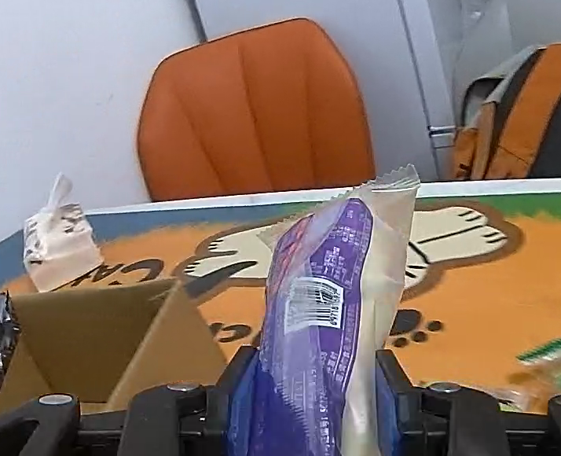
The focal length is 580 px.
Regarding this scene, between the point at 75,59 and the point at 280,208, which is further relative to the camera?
the point at 75,59

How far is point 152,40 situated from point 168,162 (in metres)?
0.278

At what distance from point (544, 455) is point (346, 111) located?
104.6 cm

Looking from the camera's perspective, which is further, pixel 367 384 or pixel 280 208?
pixel 280 208

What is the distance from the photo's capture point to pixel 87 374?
39.5cm

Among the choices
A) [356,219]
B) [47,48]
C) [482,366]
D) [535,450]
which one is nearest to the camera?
[535,450]

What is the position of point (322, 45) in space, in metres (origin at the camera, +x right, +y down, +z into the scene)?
(0.080, -0.355, 1.105)

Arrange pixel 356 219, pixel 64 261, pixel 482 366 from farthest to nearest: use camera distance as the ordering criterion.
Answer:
pixel 64 261 > pixel 482 366 > pixel 356 219

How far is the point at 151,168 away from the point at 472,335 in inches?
35.75

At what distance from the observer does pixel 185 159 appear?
1.180m

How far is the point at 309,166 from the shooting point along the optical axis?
1.175 metres

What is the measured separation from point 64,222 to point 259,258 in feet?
0.866

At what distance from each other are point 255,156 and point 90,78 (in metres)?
0.374

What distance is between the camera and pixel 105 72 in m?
1.103

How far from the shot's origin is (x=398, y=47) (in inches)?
44.21

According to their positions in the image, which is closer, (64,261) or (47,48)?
(64,261)

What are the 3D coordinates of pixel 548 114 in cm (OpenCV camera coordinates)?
(37.3, -15.9, 75.2)

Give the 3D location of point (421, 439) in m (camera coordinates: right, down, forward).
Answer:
(0.023, 0.035, 0.091)

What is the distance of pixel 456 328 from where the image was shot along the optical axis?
1.259ft

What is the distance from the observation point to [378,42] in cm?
113.5

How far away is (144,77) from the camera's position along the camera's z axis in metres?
1.192

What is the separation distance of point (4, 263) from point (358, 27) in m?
0.801

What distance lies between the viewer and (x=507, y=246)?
454 mm
